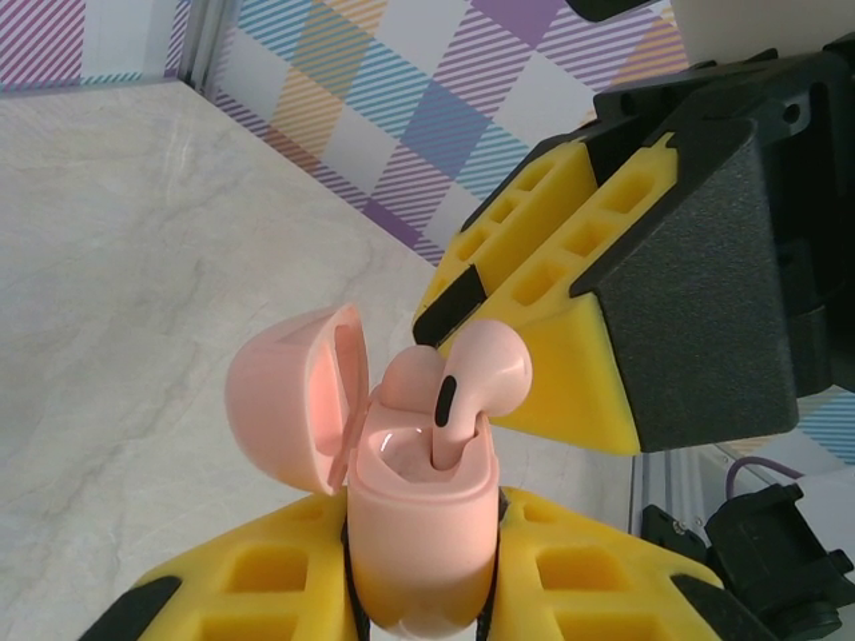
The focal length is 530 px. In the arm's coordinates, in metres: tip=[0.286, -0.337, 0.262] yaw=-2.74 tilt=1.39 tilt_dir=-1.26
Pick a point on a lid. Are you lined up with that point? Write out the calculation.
Lid: at (287, 401)
Where the gripper would land if lowered vertically: (424, 520)
Error right in the picture: about -0.033 m
Error up in the picture: about -0.009 m (as if seen from straight overhead; perspective puts the point's pixel above the landing spot)
Picture right, in the arm's axes = (cos(yaw), sin(yaw)) = (cos(-2.74), sin(-2.74)) = (-0.920, -0.391)
Picture up, in the arm's axes = (-sin(yaw), cos(yaw)) = (0.391, -0.920)
Move = error right * picture right + error up * picture up = -0.033 * (-0.920, -0.391) + (-0.009) * (0.391, -0.920) = (0.027, 0.021) m
Target = tip + move = (0.286, -0.337) + (0.027, 0.021) = (0.313, -0.316) m
Length of the move = sqrt(0.027^2 + 0.021^2) = 0.034 m
Lined up (within 0.02 m)? 0.034 >= 0.02, so no
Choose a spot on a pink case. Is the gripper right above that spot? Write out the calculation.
Pink case: at (422, 536)
Where the gripper would land if lowered vertically: (424, 520)
Error right in the picture: about -0.014 m
Error up in the picture: about -0.019 m
Picture right, in the arm's axes = (cos(yaw), sin(yaw)) = (cos(-2.74), sin(-2.74)) = (-0.920, -0.391)
Picture up, in the arm's axes = (-sin(yaw), cos(yaw)) = (0.391, -0.920)
Move = error right * picture right + error up * picture up = -0.014 * (-0.920, -0.391) + (-0.019) * (0.391, -0.920) = (0.005, 0.023) m
Target = tip + move = (0.286, -0.337) + (0.005, 0.023) = (0.291, -0.314) m
Length of the move = sqrt(0.005^2 + 0.023^2) = 0.024 m
Lined up (within 0.02 m)? 0.024 >= 0.02, so no
